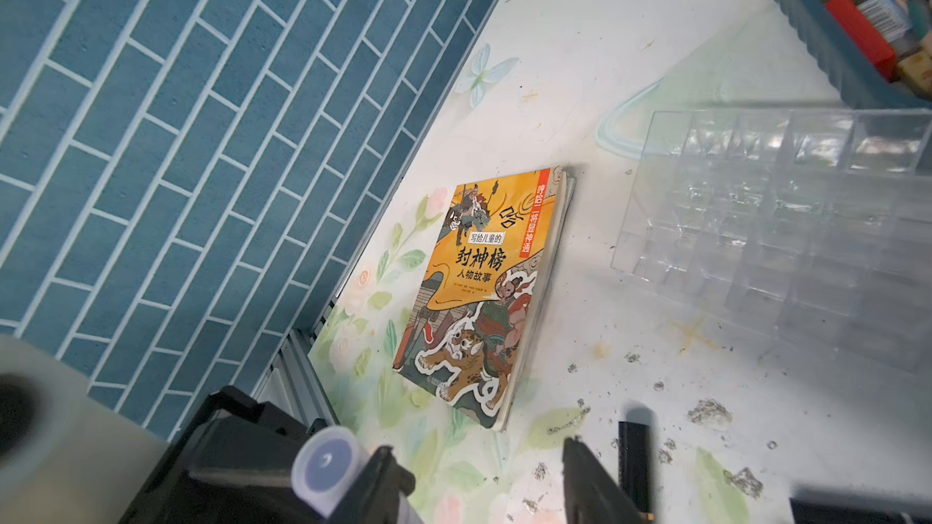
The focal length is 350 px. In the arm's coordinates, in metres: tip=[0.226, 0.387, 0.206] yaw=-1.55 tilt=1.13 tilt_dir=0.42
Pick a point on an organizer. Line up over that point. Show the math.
Organizer: pixel (789, 224)
Where the gripper would land: (660, 470)
Gap right in the image ~ 0.111 m
Gap up in the image ~ 0.131 m
Image right, in the arm's axes = (cos(yaw), sin(yaw)) = (cos(-1.55), sin(-1.55)) = (0.021, -1.000)
Image up, in the arm's axes = (-sin(yaw), cos(yaw)) = (1.000, 0.021)
Move = gap right * image right + gap up * image up = 0.111 * (0.021, -1.000) + 0.131 * (1.000, 0.021) = (0.133, -0.108) m
Target = tip + move = (0.226, 0.387) + (0.133, -0.108) = (0.359, 0.279) m
Distance to move = sqrt(0.133**2 + (-0.108)**2) = 0.171 m
Lined up before the move (within 0.02 m)? 0.171 >= 0.02, so no
